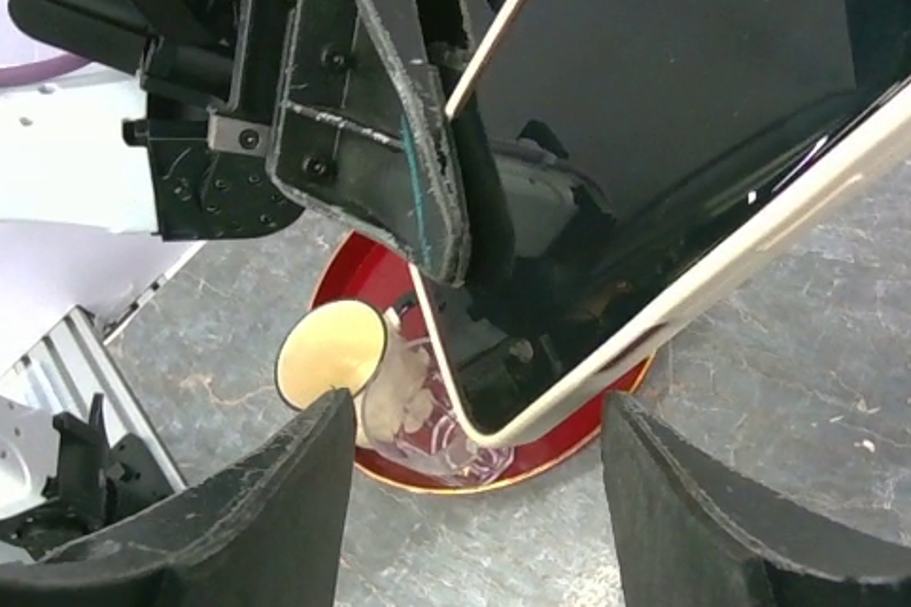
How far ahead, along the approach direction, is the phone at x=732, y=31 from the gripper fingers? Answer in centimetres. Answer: About 1.8 centimetres.
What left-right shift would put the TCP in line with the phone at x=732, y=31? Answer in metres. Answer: Right 0.037 metres.
